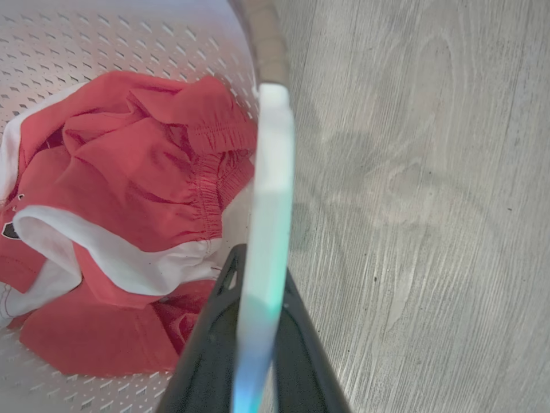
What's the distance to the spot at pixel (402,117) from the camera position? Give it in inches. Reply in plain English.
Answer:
The spot at pixel (402,117) is at a depth of 10.1 inches.
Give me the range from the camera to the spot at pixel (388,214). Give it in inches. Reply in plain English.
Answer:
The spot at pixel (388,214) lies at roughly 10.4 inches from the camera.
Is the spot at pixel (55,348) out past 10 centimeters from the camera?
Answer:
yep
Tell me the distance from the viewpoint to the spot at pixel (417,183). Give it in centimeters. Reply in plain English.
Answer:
The distance from the camera to the spot at pixel (417,183) is 25.9 centimeters.
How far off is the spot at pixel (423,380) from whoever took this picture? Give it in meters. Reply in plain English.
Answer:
The depth of the spot at pixel (423,380) is 0.270 meters.
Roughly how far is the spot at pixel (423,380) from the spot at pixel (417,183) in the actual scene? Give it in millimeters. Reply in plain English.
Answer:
As the crow flies, the spot at pixel (423,380) to the spot at pixel (417,183) is 183 millimeters.
